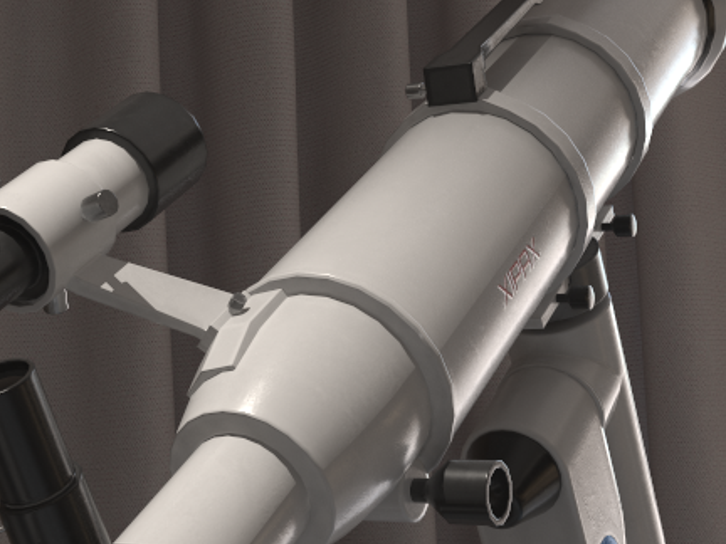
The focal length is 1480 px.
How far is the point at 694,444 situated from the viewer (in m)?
1.38

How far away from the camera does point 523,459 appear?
70 cm

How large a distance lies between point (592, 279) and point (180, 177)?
25cm

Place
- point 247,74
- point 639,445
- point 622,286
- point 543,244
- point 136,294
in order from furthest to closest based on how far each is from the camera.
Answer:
point 622,286, point 247,74, point 639,445, point 543,244, point 136,294

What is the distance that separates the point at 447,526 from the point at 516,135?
0.80 metres

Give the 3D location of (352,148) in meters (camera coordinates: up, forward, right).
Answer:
(0.11, 1.34, -0.01)

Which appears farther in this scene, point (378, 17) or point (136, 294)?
point (378, 17)

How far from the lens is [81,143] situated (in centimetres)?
57

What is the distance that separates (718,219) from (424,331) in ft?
3.18

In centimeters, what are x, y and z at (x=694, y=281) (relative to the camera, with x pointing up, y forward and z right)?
(-1, 140, 31)

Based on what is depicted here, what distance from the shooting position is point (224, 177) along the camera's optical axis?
1.31 m

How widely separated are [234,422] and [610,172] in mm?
292

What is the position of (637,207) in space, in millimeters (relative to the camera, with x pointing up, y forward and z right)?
(63, 1433, 267)

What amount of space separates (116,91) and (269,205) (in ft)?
0.54

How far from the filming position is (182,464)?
1.72 feet

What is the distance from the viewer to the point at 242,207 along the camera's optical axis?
1295 millimetres

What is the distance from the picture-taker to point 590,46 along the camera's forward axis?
29.5 inches

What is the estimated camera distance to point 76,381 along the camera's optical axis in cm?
128

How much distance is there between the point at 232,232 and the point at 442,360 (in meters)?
0.78

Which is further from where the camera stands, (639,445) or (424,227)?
(639,445)

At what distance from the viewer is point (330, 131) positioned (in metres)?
1.37

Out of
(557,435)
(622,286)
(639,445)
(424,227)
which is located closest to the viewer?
(424,227)
